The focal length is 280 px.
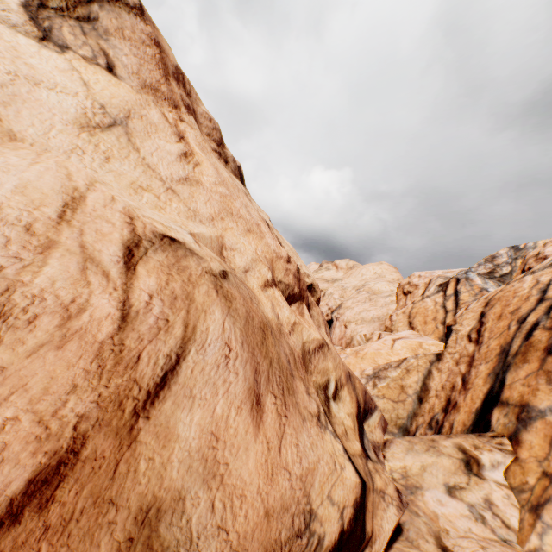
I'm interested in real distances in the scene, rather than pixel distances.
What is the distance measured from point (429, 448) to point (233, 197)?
9.77 m

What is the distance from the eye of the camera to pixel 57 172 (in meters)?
2.93

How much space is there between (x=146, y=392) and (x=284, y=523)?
228cm

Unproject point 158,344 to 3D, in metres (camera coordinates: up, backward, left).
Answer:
(-0.70, -2.82, 1.20)

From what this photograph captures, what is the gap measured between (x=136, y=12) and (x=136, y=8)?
227mm

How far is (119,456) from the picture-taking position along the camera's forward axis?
2.31 metres

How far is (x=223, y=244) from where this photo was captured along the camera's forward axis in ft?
17.2

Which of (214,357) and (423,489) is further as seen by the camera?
(423,489)

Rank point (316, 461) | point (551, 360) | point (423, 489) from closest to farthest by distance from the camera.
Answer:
point (316, 461) < point (423, 489) < point (551, 360)

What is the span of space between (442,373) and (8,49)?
63.5 ft

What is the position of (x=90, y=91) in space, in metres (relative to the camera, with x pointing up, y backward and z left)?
(3.06, -4.59, 3.08)

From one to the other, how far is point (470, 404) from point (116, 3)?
17030 millimetres

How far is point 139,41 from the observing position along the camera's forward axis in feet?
20.8

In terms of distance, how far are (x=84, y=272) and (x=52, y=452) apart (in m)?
1.45

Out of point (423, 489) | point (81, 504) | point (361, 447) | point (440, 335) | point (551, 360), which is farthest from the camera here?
point (440, 335)

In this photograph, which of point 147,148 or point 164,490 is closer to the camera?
point 164,490

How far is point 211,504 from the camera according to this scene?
8.89 ft

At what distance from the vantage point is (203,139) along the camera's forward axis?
7.52 meters

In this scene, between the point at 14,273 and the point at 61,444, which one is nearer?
the point at 61,444

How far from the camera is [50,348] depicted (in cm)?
222

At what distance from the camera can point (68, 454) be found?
205 centimetres

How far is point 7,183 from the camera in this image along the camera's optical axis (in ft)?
8.52

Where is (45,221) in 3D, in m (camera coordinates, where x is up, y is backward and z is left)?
(0.52, -2.62, 2.19)
